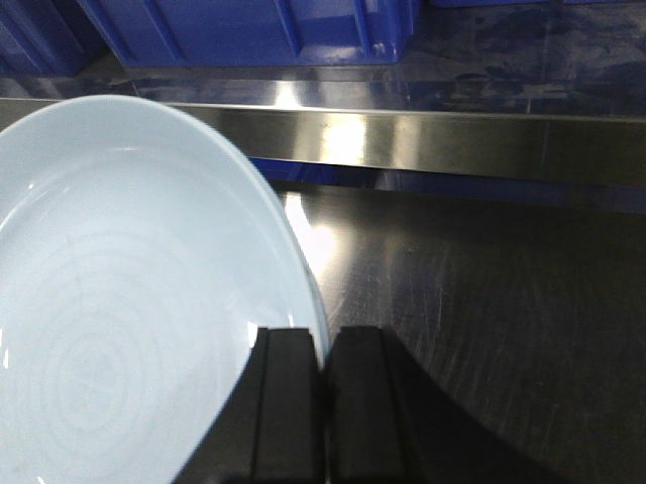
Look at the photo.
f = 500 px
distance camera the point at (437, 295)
40.0 cm

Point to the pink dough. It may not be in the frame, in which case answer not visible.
not visible

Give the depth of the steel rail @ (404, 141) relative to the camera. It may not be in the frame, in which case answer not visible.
37.7 cm

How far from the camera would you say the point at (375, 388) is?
8.9 cm

